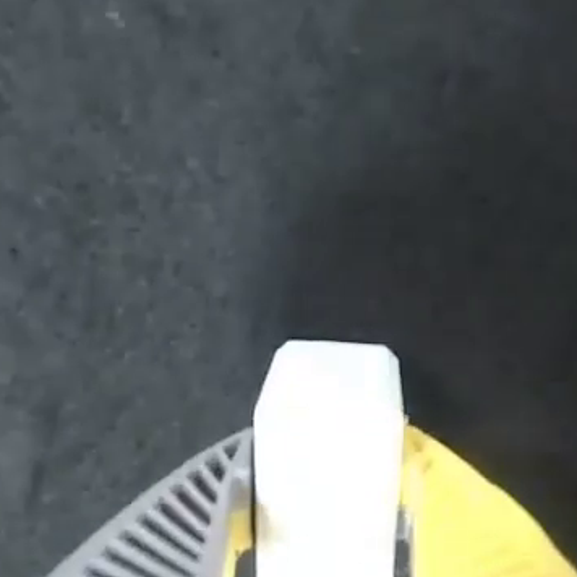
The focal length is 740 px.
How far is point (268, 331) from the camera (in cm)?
12.8
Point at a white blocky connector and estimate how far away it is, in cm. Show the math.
Pixel: (329, 409)
Opposite edges: (256, 506), (396, 516)
Size in the image = √((396 - 256)² + (516 - 506)²) = 140 px
True size ≈ 2.2 cm
Depth = focal length · true size / size in the image = 740 · 2.2 / 140 = 11.6 cm
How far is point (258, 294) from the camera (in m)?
0.125
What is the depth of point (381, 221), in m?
0.121
